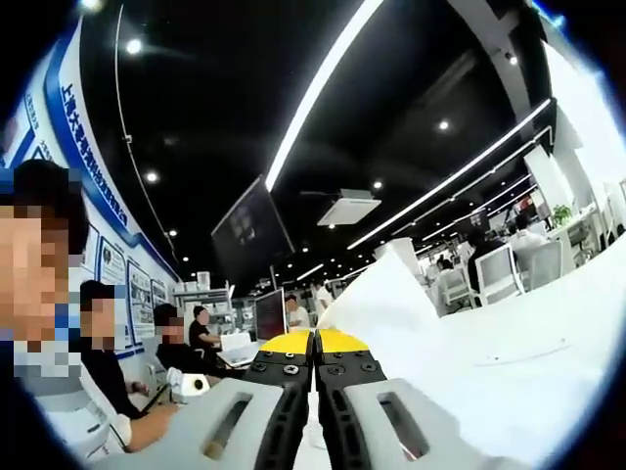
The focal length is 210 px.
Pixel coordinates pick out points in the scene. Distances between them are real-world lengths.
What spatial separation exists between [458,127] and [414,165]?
1135 mm

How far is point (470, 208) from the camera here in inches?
215.23

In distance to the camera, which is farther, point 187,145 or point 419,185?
point 419,185

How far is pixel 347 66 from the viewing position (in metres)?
1.50

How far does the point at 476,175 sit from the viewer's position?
3860 mm

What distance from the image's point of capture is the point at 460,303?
2.83 meters

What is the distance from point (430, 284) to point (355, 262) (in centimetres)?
310.8

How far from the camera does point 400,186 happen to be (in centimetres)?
382.0

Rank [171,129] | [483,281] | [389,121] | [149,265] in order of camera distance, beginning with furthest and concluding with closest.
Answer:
[149,265]
[389,121]
[171,129]
[483,281]

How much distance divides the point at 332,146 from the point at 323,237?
2.98 m

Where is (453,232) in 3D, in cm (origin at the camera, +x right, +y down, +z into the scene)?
(467.3, -17.8, 574.1)

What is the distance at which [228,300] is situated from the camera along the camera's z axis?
4.48 meters

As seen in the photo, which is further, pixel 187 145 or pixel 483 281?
pixel 187 145

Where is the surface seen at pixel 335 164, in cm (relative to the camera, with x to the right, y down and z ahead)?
(33.6, -108.8, 293.3)

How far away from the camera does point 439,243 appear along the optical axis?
227.56 inches

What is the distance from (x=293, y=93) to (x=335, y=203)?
74.90 inches

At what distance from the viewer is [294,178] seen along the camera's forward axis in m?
3.04

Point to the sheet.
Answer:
(391, 308)
